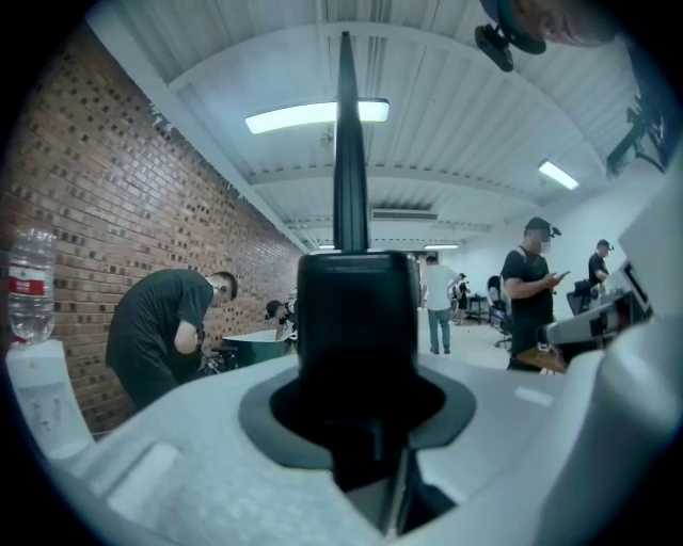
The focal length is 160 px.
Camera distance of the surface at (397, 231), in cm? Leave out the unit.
391.1
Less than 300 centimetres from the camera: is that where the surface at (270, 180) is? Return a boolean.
true
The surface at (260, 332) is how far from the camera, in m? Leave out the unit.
2.060
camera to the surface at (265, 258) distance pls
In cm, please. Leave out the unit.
236.7
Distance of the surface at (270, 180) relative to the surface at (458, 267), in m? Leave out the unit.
5.158
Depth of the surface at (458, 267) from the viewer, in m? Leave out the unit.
4.288
